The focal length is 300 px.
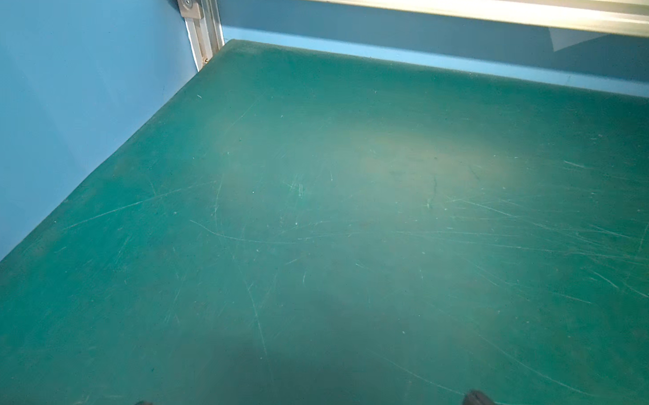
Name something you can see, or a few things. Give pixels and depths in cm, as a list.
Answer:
- green table (344, 223): 20.8 cm

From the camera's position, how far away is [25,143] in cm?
22.1

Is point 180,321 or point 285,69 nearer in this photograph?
point 180,321

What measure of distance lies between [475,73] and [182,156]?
31.4 centimetres

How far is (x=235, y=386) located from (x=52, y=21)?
29.4cm

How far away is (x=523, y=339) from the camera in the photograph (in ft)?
0.546

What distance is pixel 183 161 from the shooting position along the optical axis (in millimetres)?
239

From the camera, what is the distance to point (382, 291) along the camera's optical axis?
17.8 centimetres

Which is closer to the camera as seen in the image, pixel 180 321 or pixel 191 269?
pixel 180 321

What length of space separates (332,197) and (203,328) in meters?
0.119

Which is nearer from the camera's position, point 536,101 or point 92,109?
point 92,109

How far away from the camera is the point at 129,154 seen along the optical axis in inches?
9.47

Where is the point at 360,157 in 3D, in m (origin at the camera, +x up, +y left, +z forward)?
(0.033, -0.029, 0.253)

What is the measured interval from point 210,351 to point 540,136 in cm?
31.0

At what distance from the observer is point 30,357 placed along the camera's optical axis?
141 mm

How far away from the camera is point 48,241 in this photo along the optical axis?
185mm

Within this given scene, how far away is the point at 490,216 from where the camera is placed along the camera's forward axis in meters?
0.221

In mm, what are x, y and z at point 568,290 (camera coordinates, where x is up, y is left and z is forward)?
(-50, -147, 188)
